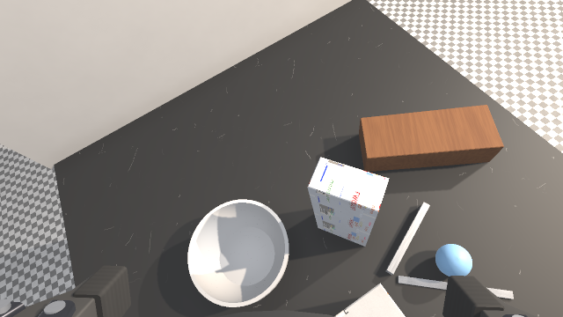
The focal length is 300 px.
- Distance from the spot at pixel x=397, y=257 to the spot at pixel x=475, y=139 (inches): 7.6
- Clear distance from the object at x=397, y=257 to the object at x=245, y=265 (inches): 5.0
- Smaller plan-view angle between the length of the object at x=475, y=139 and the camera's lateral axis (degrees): 1
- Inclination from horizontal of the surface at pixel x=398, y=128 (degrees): 0
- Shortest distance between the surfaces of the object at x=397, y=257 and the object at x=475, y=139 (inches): 2.3
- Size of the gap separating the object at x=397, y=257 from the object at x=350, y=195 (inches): 1.5
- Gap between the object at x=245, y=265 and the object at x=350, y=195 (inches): 1.7
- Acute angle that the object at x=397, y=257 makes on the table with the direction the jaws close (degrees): 56
